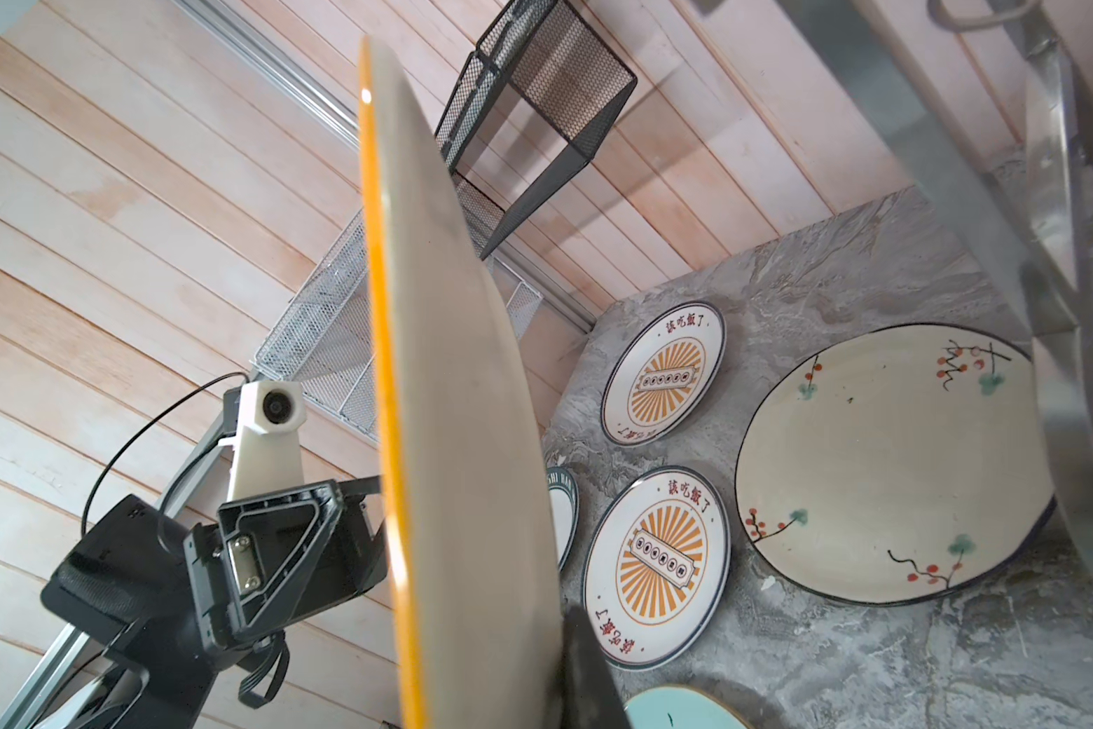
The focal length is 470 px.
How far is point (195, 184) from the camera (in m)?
0.706
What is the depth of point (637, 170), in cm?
60.4
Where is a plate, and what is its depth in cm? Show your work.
Pixel: (893, 476)
Edge pixels: (867, 334), (913, 601)
Size in the image = sqrt((913 - 867)^2 + (601 - 334)^2) = 271 px
Actual size ≈ 19.2 cm
Depth = focal length * actual size / size in the image = 470 * 19.2 / 271 = 33.3 cm
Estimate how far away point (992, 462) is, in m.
0.269
